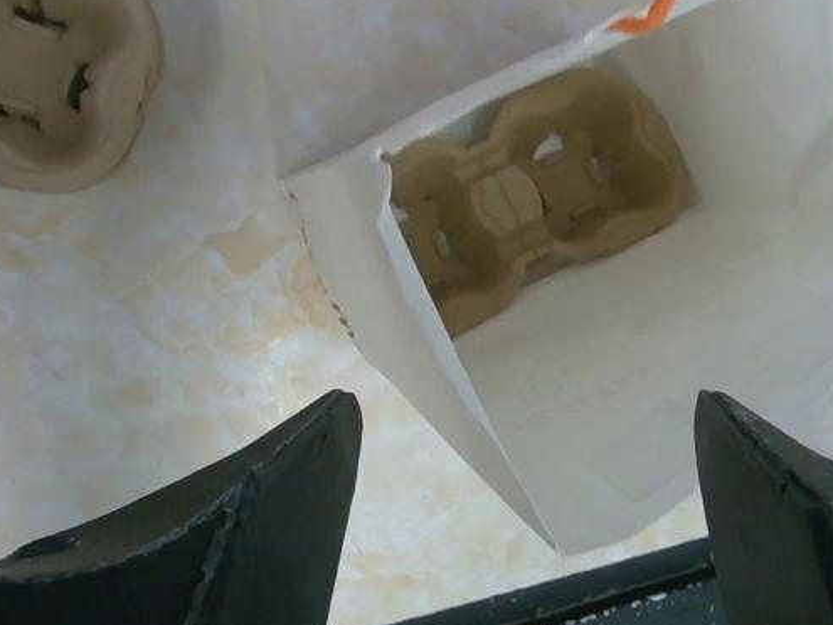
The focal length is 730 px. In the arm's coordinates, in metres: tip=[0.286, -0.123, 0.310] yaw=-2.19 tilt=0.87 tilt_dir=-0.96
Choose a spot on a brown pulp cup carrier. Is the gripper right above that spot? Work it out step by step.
Brown pulp cup carrier: at (0, 73)
Where the gripper would land: (463, 377)
Offset right in the picture ≈ -0.154 m
Offset up in the picture ≈ 0.115 m
Picture right, in the arm's axes = (cos(yaw), sin(yaw)) = (cos(-2.19), sin(-2.19)) = (-0.580, -0.814)
Picture up, in the arm's axes = (-sin(yaw), cos(yaw)) = (0.814, -0.580)
Move = offset right × picture right + offset up × picture up = -0.154 × (-0.580, -0.814) + 0.115 × (0.814, -0.580) = (0.183, 0.059) m
New position = tip + move = (0.286, -0.123) + (0.183, 0.059) = (0.469, -0.064) m
Distance to move = √(0.183² + 0.059²) = 0.192 m
Lined up (within 0.02 m)? 0.192 ≥ 0.02, so no
